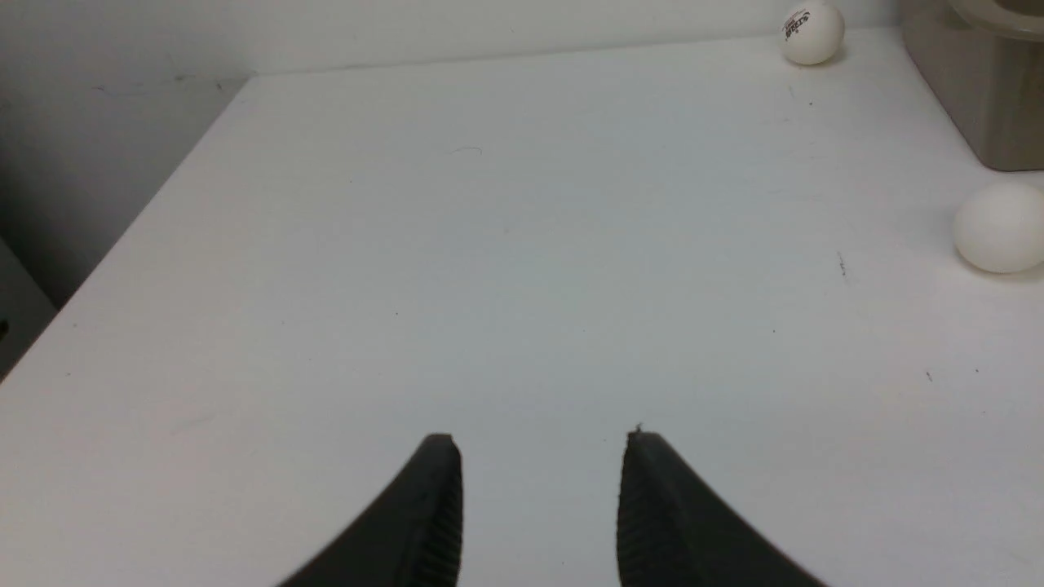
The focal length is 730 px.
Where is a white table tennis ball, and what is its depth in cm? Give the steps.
Pixel: (998, 225)
Edge pixels: (999, 183), (999, 272)
Size in the image = 272 − 183 = 89 px
Real size ≈ 3.9 cm
Distance from the camera = focal length × real size / size in the image = 730 × 3.9 / 89 = 32.0 cm
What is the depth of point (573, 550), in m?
0.260
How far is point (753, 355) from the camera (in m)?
0.317
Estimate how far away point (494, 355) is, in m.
0.334
